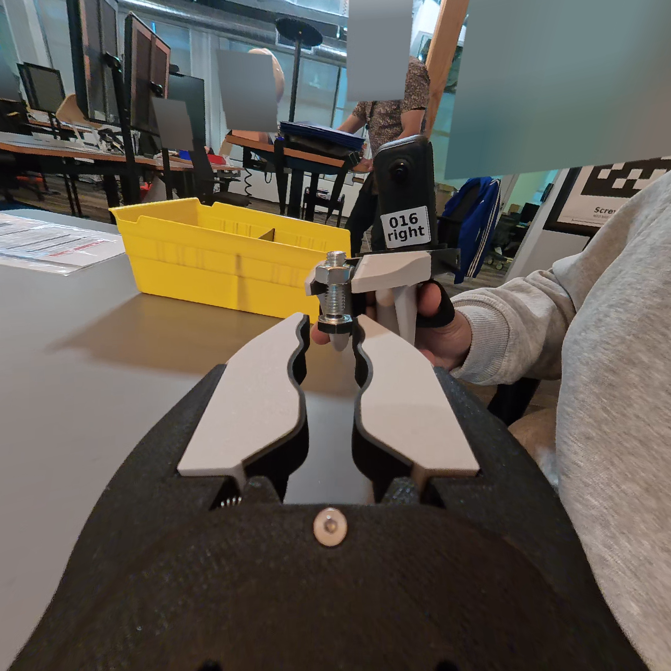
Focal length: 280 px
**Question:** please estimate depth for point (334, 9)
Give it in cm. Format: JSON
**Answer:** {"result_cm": 368.3}

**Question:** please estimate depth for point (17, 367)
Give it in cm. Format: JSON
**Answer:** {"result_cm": 23.2}

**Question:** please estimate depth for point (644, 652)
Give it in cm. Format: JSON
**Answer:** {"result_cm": 12.0}

